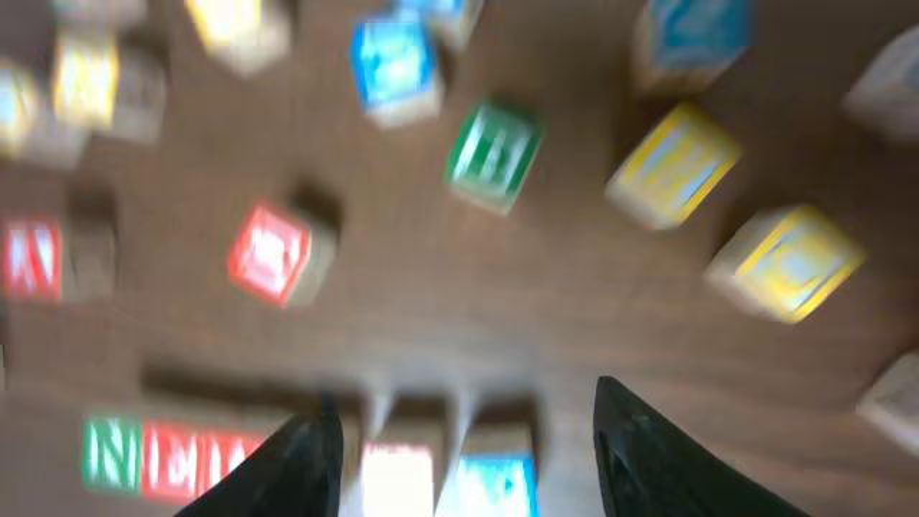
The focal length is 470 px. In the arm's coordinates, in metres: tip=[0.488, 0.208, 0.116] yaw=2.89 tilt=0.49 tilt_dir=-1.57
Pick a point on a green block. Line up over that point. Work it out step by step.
Green block: at (496, 148)
Where the gripper would land: (490, 344)
Offset right in the picture ≈ 0.004 m
Offset up in the picture ≈ 0.082 m
Picture right, in the arm's axes = (cos(yaw), sin(yaw)) = (cos(2.89), sin(2.89)) = (-0.969, 0.249)
Picture up, in the arm's axes = (-sin(yaw), cos(yaw)) = (-0.249, -0.969)
Move = offset right * picture right + offset up * picture up = 0.004 * (-0.969, 0.249) + 0.082 * (-0.249, -0.969) = (-0.024, -0.078) m
Goal = tip + move = (0.488, 0.208) + (-0.024, -0.078) = (0.464, 0.130) m
Distance to move = sqrt((-0.024)^2 + (-0.078)^2) = 0.082 m
Lined up before moving (within 0.02 m)? 0.082 >= 0.02, so no
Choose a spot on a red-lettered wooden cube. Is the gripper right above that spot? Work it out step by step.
Red-lettered wooden cube: at (174, 444)
Where the gripper would land: (490, 344)
Offset right in the picture ≈ -0.137 m
Offset up in the picture ≈ -0.044 m
Picture right, in the arm's axes = (cos(yaw), sin(yaw)) = (cos(2.89), sin(2.89)) = (-0.969, 0.249)
Picture up, in the arm's axes = (-sin(yaw), cos(yaw)) = (-0.249, -0.969)
Move = offset right * picture right + offset up * picture up = -0.137 * (-0.969, 0.249) + (-0.044) * (-0.249, -0.969) = (0.144, 0.009) m
Goal = tip + move = (0.488, 0.208) + (0.144, 0.009) = (0.632, 0.217) m
Distance to move = sqrt(0.144^2 + 0.009^2) = 0.144 m
Lined up (within 0.02 m)? 0.144 >= 0.02, so no
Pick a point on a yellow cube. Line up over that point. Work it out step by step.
Yellow cube: at (687, 152)
Where the gripper would land: (490, 344)
Offset right in the picture ≈ 0.075 m
Offset up in the picture ≈ 0.077 m
Picture right, in the arm's axes = (cos(yaw), sin(yaw)) = (cos(2.89), sin(2.89)) = (-0.969, 0.249)
Picture up, in the arm's axes = (-sin(yaw), cos(yaw)) = (-0.249, -0.969)
Move = offset right * picture right + offset up * picture up = 0.075 * (-0.969, 0.249) + 0.077 * (-0.249, -0.969) = (-0.092, -0.056) m
Goal = tip + move = (0.488, 0.208) + (-0.092, -0.056) = (0.396, 0.152) m
Distance to move = sqrt((-0.092)^2 + (-0.056)^2) = 0.108 m
Lined up before moving (within 0.02 m)? 0.108 >= 0.02, so no
